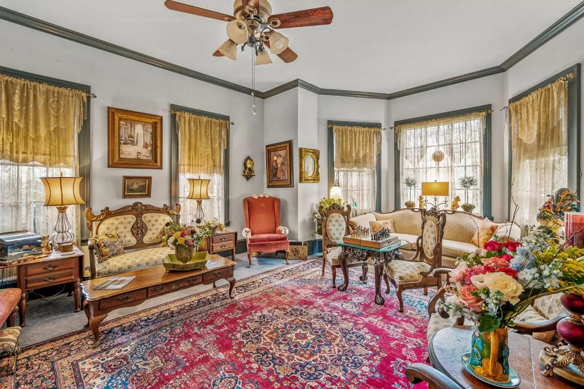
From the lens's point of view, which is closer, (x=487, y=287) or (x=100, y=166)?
(x=487, y=287)

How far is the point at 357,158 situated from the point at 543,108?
3132 mm

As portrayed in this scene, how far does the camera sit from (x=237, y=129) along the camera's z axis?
18.4ft

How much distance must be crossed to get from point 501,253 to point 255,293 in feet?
9.71

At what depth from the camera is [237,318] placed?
2.84 m

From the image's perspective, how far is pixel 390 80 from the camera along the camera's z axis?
5312 mm

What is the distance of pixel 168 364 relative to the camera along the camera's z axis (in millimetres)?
2119

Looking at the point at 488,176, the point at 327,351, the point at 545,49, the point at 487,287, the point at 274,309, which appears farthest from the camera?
the point at 488,176

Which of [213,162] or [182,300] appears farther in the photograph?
[213,162]

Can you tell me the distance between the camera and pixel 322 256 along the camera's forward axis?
477cm

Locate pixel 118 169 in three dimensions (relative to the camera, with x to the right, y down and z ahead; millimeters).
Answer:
(-2742, -393, 4113)

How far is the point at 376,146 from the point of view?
20.0 ft

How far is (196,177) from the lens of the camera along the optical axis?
4.95m

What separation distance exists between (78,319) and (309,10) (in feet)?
13.0

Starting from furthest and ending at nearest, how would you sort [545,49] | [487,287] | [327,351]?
[545,49] > [327,351] > [487,287]

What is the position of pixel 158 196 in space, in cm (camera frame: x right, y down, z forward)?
(-232, 3, 453)

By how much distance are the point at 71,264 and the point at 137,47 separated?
128 inches

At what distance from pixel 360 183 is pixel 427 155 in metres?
1.53

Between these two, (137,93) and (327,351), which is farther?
(137,93)

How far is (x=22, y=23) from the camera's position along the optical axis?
3.27 metres

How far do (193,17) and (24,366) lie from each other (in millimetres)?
3891

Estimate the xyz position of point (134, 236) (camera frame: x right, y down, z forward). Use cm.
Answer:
(-243, 65, 400)

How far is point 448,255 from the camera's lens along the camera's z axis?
4.34m
